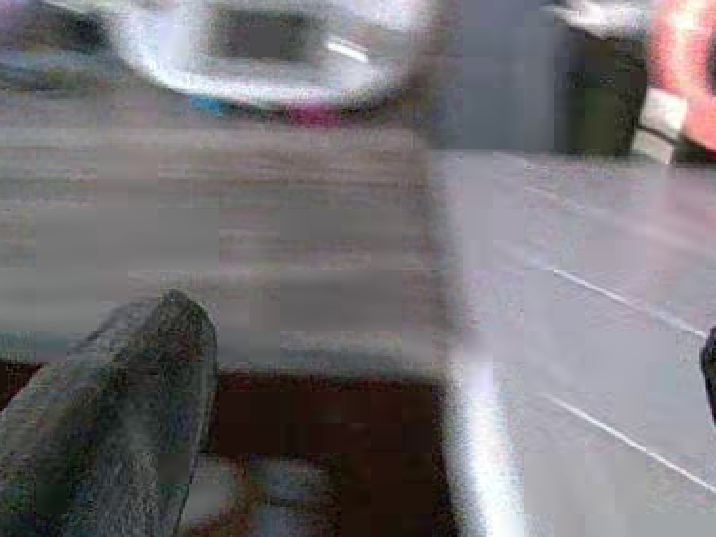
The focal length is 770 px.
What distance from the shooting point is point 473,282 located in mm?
394

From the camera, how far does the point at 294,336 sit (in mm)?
342

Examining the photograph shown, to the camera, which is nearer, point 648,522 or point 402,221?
point 648,522

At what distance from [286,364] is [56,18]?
26.34 inches

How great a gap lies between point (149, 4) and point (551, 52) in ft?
1.547

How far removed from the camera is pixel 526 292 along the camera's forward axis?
38.6 cm

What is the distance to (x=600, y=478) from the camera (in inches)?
10.14

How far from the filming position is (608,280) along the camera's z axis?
1.311 ft

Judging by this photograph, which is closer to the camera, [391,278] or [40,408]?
[40,408]

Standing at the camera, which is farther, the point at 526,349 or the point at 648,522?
the point at 526,349

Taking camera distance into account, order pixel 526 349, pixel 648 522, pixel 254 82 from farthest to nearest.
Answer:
pixel 254 82
pixel 526 349
pixel 648 522

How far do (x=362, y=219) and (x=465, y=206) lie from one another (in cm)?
7.5

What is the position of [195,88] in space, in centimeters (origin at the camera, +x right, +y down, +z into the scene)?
(-13.6, -15.1, 66.0)

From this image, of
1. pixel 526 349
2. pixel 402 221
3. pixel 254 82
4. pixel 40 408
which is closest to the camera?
pixel 40 408

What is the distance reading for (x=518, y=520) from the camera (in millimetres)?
240

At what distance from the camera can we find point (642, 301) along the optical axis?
1.238 feet

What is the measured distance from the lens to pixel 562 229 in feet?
1.537

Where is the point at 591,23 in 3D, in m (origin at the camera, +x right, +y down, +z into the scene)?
(0.207, -0.217, 0.679)

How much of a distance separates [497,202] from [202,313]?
0.425 meters

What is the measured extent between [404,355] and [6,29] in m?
0.671

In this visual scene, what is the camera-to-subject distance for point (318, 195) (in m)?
0.500

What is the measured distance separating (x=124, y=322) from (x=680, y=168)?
0.592 metres

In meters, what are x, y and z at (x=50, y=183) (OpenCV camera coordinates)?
(-0.194, -0.053, 0.499)
